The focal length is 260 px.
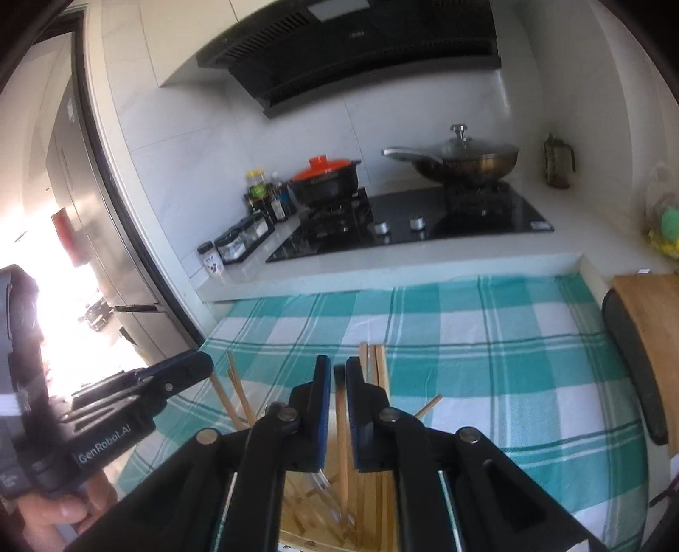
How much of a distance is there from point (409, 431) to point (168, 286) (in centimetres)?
81.8

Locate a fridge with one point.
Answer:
[98,212]

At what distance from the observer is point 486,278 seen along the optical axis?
44.5cm

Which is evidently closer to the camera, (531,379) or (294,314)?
(531,379)

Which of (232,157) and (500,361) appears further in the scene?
(232,157)

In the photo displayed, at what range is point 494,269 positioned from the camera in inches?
16.93

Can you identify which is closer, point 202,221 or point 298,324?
point 298,324

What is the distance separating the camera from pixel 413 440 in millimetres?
67

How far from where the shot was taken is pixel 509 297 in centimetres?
39.7

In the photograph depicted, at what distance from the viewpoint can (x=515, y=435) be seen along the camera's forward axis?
22.2 centimetres

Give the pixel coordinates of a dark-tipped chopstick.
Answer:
[340, 408]

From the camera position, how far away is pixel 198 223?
77.2 cm

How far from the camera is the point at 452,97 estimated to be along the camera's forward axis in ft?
2.14

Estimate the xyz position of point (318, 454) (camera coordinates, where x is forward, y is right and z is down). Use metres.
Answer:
(0.071, -0.005, 0.050)

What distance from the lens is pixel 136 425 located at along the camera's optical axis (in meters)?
0.08

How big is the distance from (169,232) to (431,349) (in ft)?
2.51

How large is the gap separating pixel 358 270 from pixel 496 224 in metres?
0.35

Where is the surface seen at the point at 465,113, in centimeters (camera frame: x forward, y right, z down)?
(67.6, 46.2, -64.1)

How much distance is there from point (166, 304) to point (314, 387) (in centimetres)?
83.9
